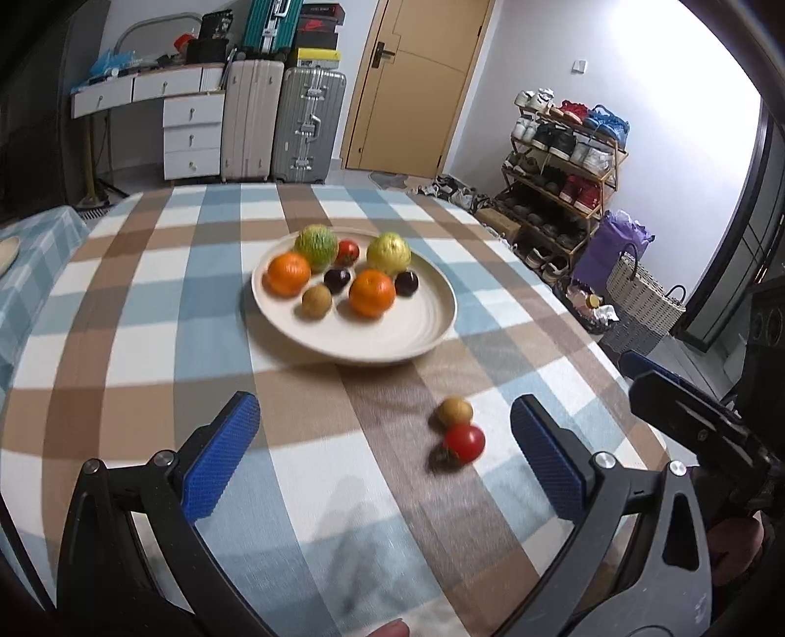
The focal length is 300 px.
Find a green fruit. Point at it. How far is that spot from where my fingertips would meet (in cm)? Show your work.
Where the fingertips would meet: pixel (383, 386), depth: about 13.1 cm
Green fruit: pixel (317, 245), depth: about 29.6 cm
Forward = object depth - fingertip depth = 29.6 - 13.1 = 16.5 cm
Right of the fingertips: about -6.7 cm
Down from the fingertips: about -9.7 cm
Straight-line distance = sqrt(forward^2 + right^2 + down^2) = sqrt(16.5^2 + (-6.7)^2 + (-9.7)^2) = 20.3 cm
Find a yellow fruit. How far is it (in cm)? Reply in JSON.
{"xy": [389, 254], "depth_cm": 31.2}
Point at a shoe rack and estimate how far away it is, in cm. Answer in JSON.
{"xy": [564, 161], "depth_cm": 125.8}
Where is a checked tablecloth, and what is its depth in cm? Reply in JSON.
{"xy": [147, 343], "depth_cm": 19.9}
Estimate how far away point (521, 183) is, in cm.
173.4
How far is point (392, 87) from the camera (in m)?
1.858
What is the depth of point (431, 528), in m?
0.152
